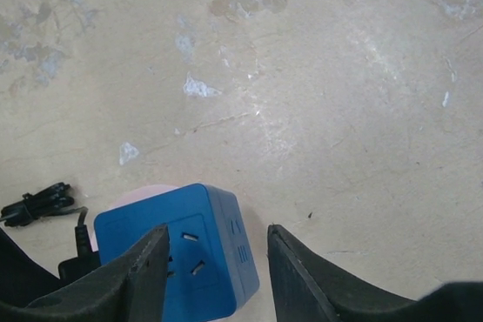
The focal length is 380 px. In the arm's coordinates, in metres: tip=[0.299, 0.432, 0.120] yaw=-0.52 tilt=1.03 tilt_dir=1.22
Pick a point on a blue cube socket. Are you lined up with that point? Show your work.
Blue cube socket: at (211, 271)
Going straight down, the gripper lands at: (229, 234)
Offset right in the image ≈ -0.007 m
Offset up in the image ≈ -0.016 m
Image right, in the arm's axes = (cos(yaw), sin(yaw)) = (cos(-0.52), sin(-0.52)) = (0.868, -0.497)
Image up, in the arm's axes = (-sin(yaw), cos(yaw)) = (0.497, 0.868)
Move = offset right · image right + offset up · image up = -0.007 · (0.868, -0.497) + (-0.016) · (0.497, 0.868) = (-0.014, -0.010) m
Target = tip + move = (0.299, 0.432) + (-0.014, -0.010) = (0.285, 0.422) m
Length of the move = √((-0.014)² + (-0.010)²) = 0.017 m
Lined up (within 0.02 m)? 0.017 < 0.02, so yes
